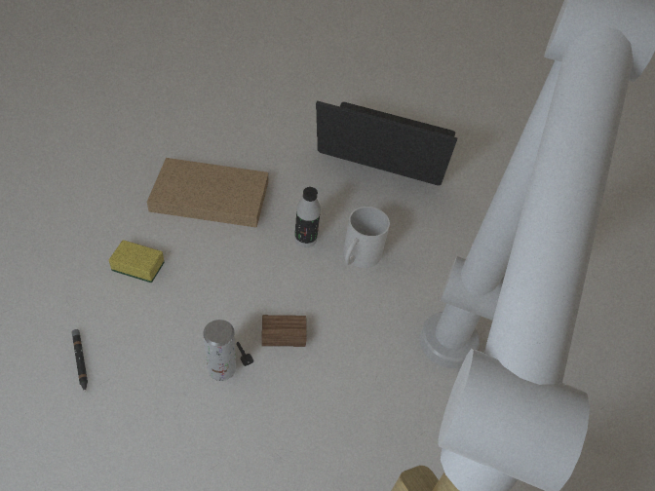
Is the marker at (80, 358) nearer to the point the photo was taken from than the bottle at (307, 218)? Write 1 for yes and 0 for no. 1
Depth to the block at (284, 330), please. About 1.14 m
Work out how far the surface at (534, 434) is from the camera's viewpoint. About 0.45 m
